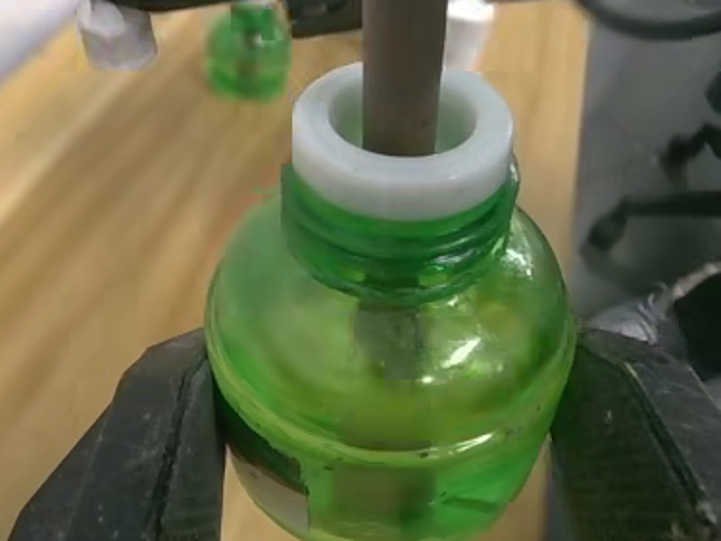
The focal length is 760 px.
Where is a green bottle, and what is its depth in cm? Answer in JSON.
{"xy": [393, 324], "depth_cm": 7.1}
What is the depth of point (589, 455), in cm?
8.2
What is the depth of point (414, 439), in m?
0.073
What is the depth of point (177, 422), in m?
0.073
